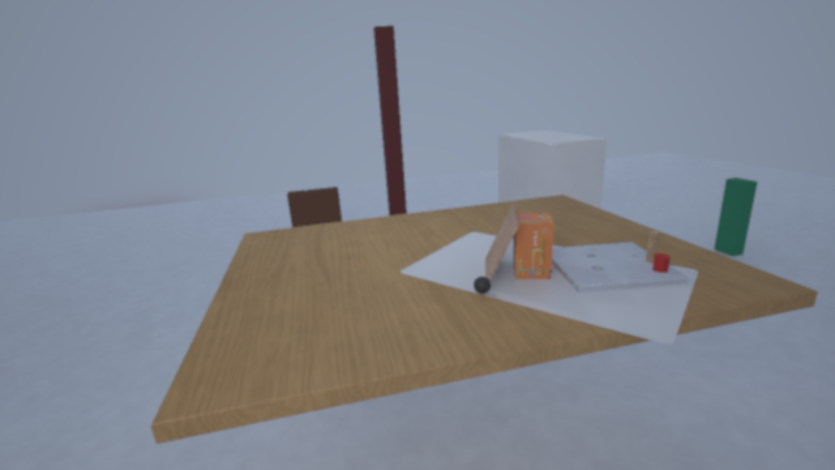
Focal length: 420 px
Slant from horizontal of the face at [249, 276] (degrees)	0°
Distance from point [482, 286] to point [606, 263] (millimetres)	261 millimetres
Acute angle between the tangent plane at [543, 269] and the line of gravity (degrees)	0°
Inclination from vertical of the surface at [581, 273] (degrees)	90°
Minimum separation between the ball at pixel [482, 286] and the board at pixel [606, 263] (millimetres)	144 millimetres
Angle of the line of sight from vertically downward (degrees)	71°
